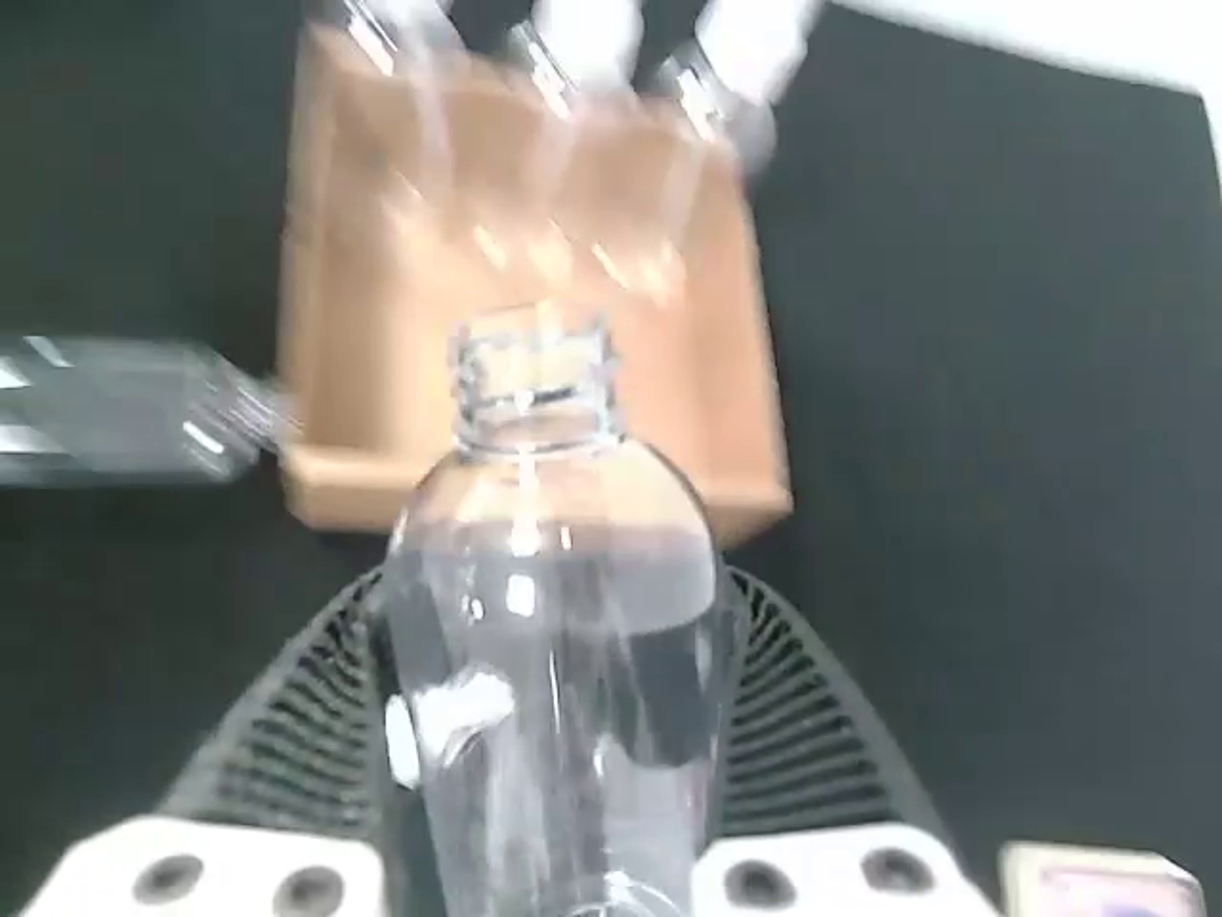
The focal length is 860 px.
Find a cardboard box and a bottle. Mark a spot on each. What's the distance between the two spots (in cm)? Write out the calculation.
Cardboard box: pixel (384, 277), depth ≈ 30.9 cm
Bottle: pixel (96, 409), depth ≈ 26.4 cm
Difference across the image ≈ 9.0 cm
Depth difference = 30.9 - 26.4 = 4.5 cm
Total distance = √(difference across the image² + depth difference²) = √(9.0² + 4.5²) = 10.1 cm
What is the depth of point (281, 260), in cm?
30.3
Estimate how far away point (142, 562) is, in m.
0.26
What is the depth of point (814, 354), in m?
0.35
